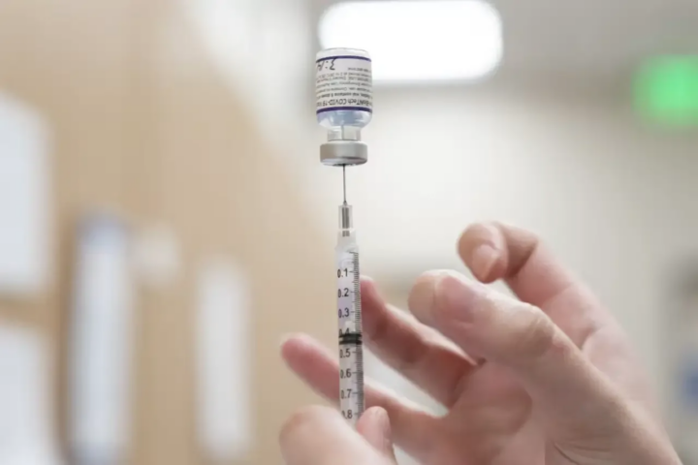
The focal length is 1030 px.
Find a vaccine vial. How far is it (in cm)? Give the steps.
Position in the image: (343, 103)
Edge pixels: (343, 48), (344, 164)
Size in the image = √((344 - 343)² + (164 - 48)²) = 116 px
True size ≈ 3.5 cm
Distance = focal length · true size / size in the image = 1030 · 3.5 / 116 = 31.1 cm
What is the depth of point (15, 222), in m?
0.382
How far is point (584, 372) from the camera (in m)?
0.303
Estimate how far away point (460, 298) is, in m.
0.302
